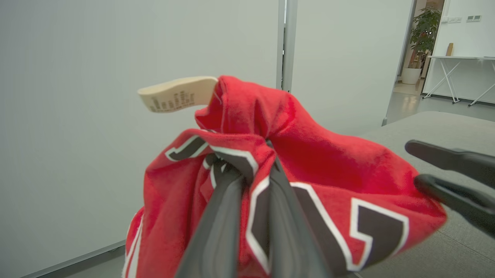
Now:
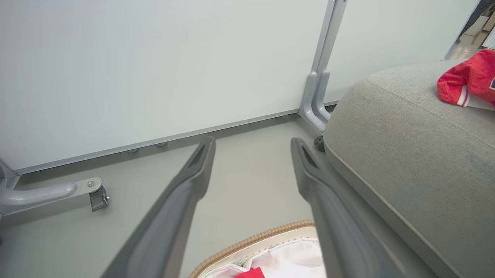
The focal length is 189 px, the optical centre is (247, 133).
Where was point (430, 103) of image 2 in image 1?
hidden
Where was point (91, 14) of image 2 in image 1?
[87, 143]
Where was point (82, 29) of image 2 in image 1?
[78, 154]
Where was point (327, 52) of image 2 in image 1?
hidden
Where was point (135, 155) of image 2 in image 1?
[117, 252]
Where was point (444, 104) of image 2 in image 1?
hidden
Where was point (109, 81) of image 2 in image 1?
[97, 190]
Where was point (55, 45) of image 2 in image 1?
[53, 169]
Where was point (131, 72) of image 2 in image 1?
[117, 180]
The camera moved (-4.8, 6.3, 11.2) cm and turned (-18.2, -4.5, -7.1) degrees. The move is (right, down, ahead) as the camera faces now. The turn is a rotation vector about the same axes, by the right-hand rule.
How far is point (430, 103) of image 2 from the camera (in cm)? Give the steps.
Match in image 1: hidden, so can't triangulate
Depth ≈ 35.3 cm
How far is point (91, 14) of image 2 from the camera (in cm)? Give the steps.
Match in image 1: (87, 143)
Lens distortion: too large to triangulate
Depth ≈ 35.3 cm
